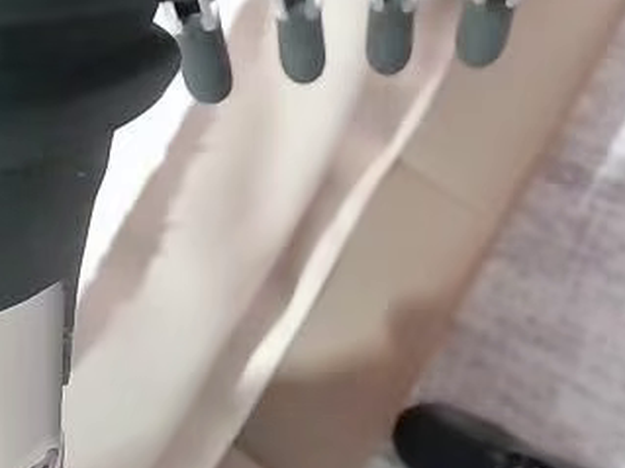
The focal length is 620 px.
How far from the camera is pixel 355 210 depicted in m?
0.393

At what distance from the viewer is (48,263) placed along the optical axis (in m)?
0.072

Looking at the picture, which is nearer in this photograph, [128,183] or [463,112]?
[128,183]

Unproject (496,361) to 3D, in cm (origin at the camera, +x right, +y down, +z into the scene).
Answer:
(18.3, 12.5, 61.6)

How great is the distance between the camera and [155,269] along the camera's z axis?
0.953ft

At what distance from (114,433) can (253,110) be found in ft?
0.568

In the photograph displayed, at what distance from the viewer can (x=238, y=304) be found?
0.343 metres

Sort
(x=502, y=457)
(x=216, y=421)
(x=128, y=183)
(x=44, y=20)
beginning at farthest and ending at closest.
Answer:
(x=502, y=457) > (x=216, y=421) > (x=128, y=183) > (x=44, y=20)

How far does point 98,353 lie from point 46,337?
0.223 metres

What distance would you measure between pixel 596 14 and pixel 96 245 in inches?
14.69

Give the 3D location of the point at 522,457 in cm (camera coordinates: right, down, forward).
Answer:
(19.2, 20.3, 57.7)

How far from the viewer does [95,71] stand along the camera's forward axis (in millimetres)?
61

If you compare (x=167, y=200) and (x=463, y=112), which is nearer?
(x=167, y=200)

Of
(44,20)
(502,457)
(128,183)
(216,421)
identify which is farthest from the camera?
(502,457)

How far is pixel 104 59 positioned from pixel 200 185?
0.749 ft

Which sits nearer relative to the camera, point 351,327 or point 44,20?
point 44,20

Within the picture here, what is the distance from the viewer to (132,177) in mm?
259

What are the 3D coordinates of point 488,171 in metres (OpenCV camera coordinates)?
(0.119, -0.043, 0.408)

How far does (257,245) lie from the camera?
333 mm

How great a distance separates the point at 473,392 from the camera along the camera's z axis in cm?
61.5

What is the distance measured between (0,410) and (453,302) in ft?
1.180

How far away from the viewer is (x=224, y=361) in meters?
0.357

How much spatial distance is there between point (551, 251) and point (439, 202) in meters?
0.275
